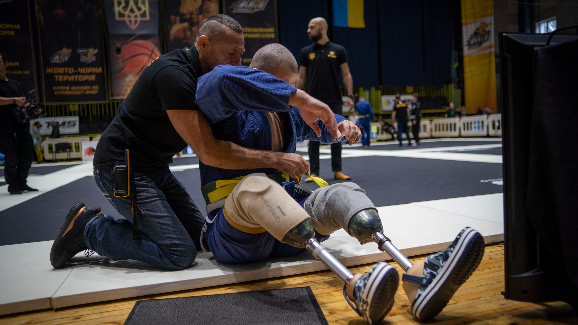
> How much further away from here is the spot at (23, 142) than the spot at (220, 155)? Tell me briefly.
My estimate is 2.41m.
> From this vantage point, how far off is the black trousers at (333, 147)? Tell me briefly.
It's 3.99m away.
> Give me the range from the camera to the spot at (516, 193). Tell me briefly.
Close to 1.43m.
> What's the spatial distance between the spot at (220, 155) and the black trousers at (333, 147)? Tell me briefly.
That's roughly 2.38m.
